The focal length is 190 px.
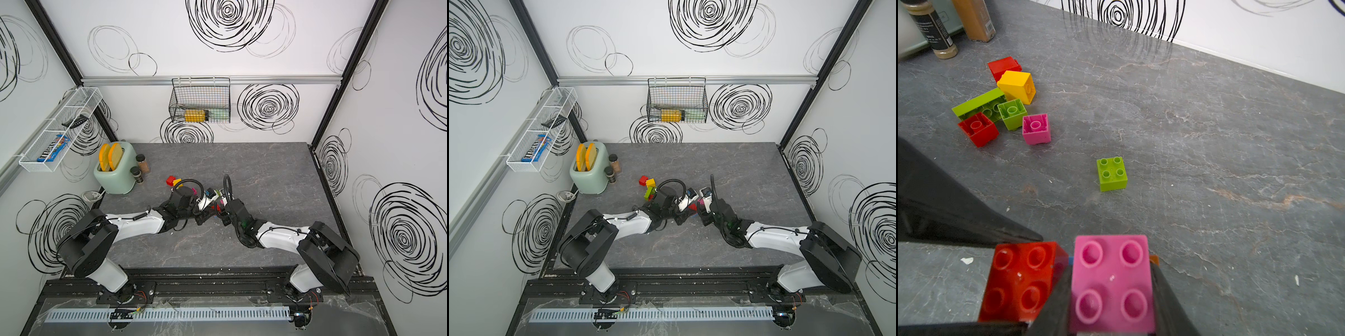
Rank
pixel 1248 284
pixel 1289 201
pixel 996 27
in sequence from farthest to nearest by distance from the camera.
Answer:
pixel 996 27, pixel 1289 201, pixel 1248 284

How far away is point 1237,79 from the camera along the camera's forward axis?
1.255 ft

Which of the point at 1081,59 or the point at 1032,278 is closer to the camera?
the point at 1032,278

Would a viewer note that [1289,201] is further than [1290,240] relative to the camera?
Yes

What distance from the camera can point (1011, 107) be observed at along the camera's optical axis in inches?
9.99

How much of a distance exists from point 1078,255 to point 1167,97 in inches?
12.20

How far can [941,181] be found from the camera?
7.3 centimetres

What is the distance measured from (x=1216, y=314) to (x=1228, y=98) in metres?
0.312

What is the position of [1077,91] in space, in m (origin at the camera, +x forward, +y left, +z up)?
(0.317, 0.077, 0.121)

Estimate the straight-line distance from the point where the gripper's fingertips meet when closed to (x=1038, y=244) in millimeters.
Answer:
40

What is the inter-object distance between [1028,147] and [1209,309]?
0.863ft

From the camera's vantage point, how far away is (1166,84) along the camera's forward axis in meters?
0.352

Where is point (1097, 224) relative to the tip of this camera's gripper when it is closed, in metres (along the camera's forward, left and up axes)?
(0.108, 0.021, -0.007)

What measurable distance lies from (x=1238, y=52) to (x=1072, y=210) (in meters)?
0.455

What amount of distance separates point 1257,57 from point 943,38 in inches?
23.70

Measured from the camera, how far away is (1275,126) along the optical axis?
31.8 centimetres

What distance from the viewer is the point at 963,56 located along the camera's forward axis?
34.1 cm

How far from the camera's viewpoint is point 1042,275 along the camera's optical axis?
8.9cm

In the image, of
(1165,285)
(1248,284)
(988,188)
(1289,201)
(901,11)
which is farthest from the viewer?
(901,11)

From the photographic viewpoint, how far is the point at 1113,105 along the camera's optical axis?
308 millimetres

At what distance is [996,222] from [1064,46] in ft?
1.340

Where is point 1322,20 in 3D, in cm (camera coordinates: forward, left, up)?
(33.9, -34.0, 23.3)

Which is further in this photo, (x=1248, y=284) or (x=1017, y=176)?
(x=1017, y=176)

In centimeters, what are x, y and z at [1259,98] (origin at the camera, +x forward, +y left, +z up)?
(35.7, -24.9, 11.9)

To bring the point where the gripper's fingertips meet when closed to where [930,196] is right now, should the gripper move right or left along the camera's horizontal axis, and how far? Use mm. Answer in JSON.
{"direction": "left", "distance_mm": 69}

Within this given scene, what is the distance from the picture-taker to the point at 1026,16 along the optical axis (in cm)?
45.3

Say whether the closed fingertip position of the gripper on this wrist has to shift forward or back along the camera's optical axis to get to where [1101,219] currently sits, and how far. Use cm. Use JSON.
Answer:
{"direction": "forward", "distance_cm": 11.2}
